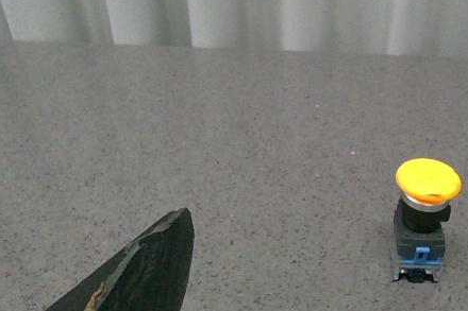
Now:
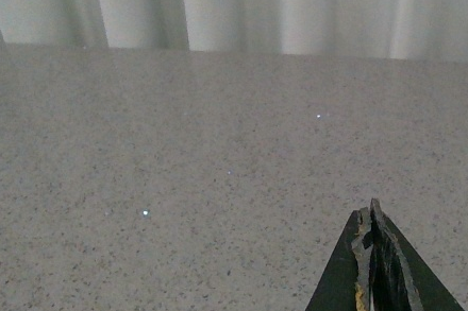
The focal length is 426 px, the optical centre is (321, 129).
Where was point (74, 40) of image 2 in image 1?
[81, 38]
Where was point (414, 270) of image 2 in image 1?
on the gripper
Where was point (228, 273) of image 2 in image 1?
[231, 243]
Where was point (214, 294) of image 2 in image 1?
[218, 261]
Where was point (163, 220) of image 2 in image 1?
[169, 197]
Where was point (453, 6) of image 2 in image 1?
[447, 4]
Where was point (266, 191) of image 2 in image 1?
[267, 172]
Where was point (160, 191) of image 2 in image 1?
[165, 172]
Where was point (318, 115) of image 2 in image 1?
[317, 105]
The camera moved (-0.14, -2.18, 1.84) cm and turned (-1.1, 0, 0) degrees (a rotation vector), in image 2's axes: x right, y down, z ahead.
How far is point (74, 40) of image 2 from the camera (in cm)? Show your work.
In image 1: (81, 38)
Lens distortion: small
Without the rotation = (81, 38) rotated by (1.1, 0, 0) degrees = (80, 29)
Shift in y = 29 - 40 = -11 px
Pixels from centre = 29 - 129 = -100 px
Depth = (focal length · move down - pixels from centre · move ahead) / shift = (426 · (-2.18) - (-100) · 1.84) / (-11) = (-928.68 - (-184)) / (-11) = -744.68 / (-11) = 67.7 cm
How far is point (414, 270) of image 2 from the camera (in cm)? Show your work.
In image 1: it moves with the camera, so can't triangulate
Depth ≈ 7.6 cm
